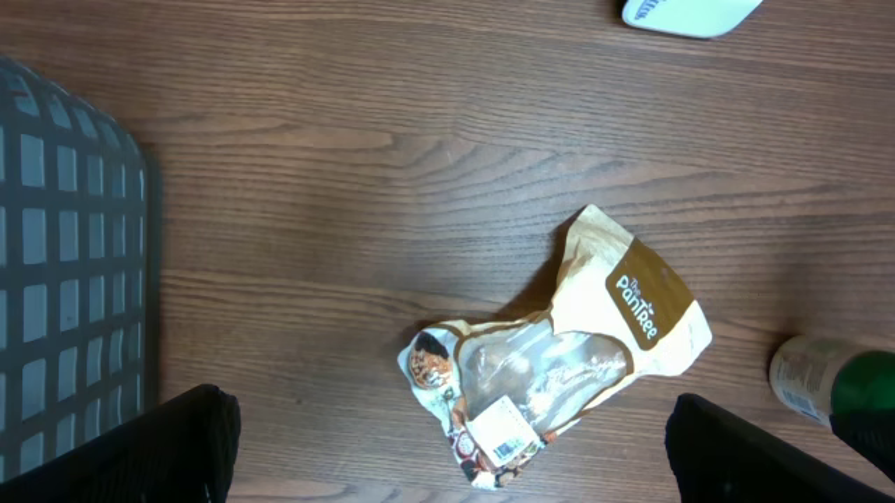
**How far in front of the tool tip does the grey basket at (79, 173) sit along the approach axis, ignoring sideways offset?
[1] 25.4 centimeters
[2] 40.2 centimeters
[3] 16.1 centimeters**
[3] 16.1 centimeters

**How much lateral travel brings the tool tip in line with the grey basket at (79, 173)?
[1] 19.6 centimeters to the left
[2] 19.6 centimeters to the right**
[1] 19.6 centimeters to the left

**In the wrist cam, what up/down offset separates the end effector's pointing axis from the grey basket at (79, 173) (centimetres)?**
0.5 centimeters up.

**Sideways adjustment for the green-lidded jar at (831, 375)?
[1] 27.2 centimeters to the right
[2] 27.2 centimeters to the left**
[1] 27.2 centimeters to the right

**Please report the distance between the lens and the green-lidded jar at (831, 375).
[1] 19.7 centimeters
[2] 12.1 centimeters
[3] 32.0 centimeters
[4] 7.4 centimeters**
[3] 32.0 centimeters

